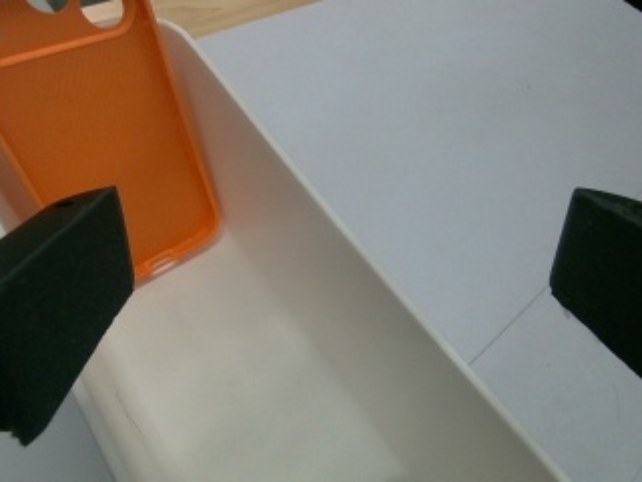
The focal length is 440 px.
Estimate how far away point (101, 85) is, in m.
0.182
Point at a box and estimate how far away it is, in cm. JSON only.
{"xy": [269, 374], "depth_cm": 21.1}
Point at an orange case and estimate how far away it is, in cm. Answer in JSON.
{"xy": [69, 85], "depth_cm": 17.5}
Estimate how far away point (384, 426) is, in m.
0.201
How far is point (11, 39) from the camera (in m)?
0.161
